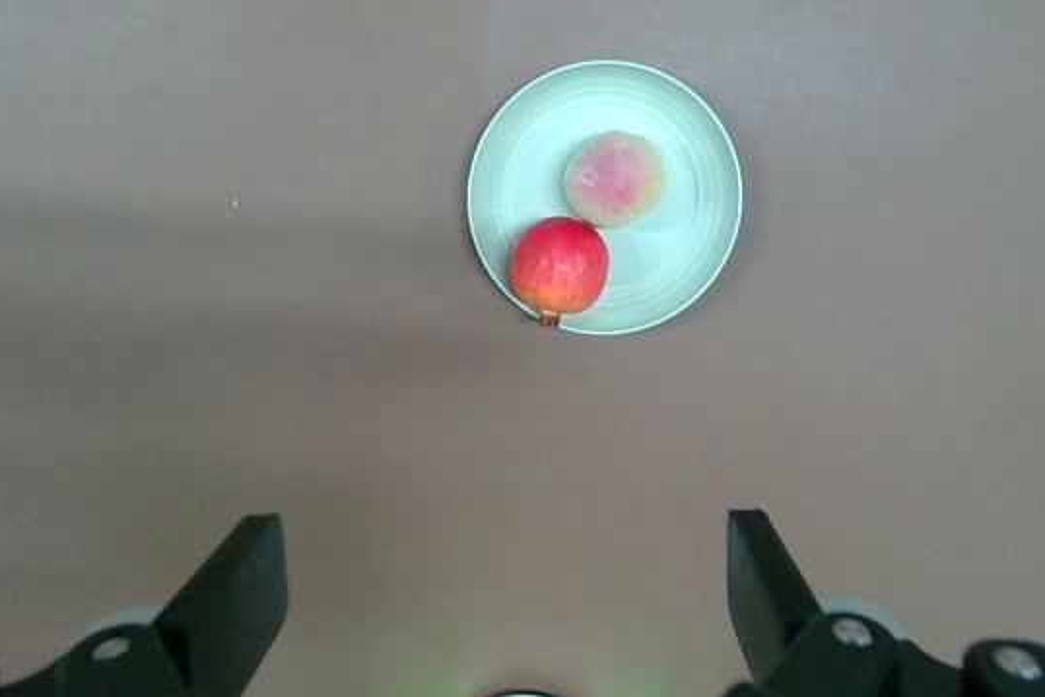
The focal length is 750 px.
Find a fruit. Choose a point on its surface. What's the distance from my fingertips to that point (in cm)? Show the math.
Where the fingertips would meet: pixel (506, 525), depth ≈ 16.4 cm
Fruit: pixel (558, 272), depth ≈ 57.2 cm
Forward = object depth - fingertip depth = 57.2 - 16.4 = 40.8 cm
Right of the fingertips ≈ 1.2 cm
Down from the fingertips ≈ -4.4 cm
Total distance = √(forward² + right² + down²) = √(40.8² + 1.2² + (-4.4)²) = 41.1 cm
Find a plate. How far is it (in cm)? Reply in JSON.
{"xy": [671, 253], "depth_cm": 63.5}
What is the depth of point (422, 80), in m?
0.62
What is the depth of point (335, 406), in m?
0.67
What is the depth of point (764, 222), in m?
0.63
